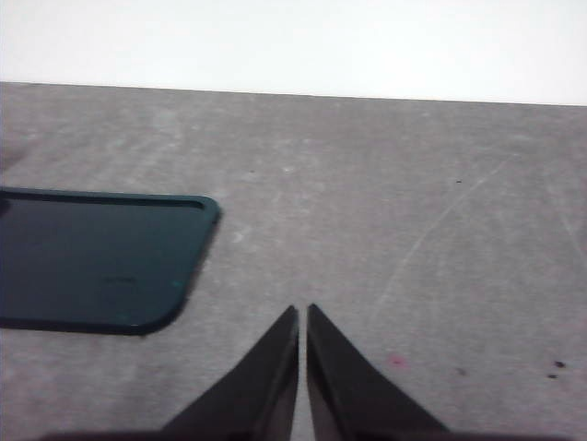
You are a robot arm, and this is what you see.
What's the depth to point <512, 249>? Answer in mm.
Looks like 345 millimeters.
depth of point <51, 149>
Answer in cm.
50 centimeters.
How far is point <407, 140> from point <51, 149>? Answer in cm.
Roughly 44 centimeters.
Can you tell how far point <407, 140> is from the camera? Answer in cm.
The depth is 54 centimeters.
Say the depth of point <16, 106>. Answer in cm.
I'd estimate 62 centimeters.
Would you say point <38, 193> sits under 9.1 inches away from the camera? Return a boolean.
False
